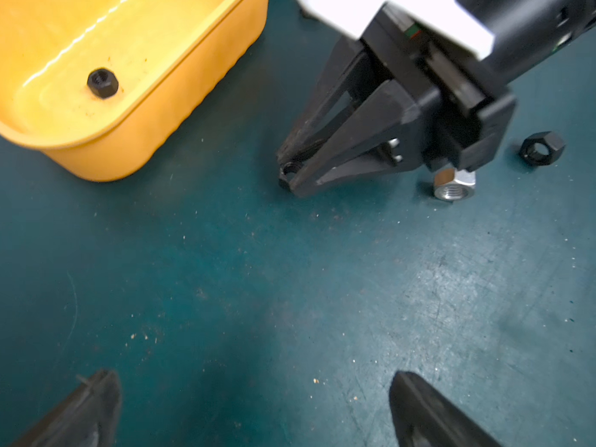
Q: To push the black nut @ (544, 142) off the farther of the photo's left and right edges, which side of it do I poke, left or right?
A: Right.
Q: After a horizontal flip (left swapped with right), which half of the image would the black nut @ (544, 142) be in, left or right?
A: Left.
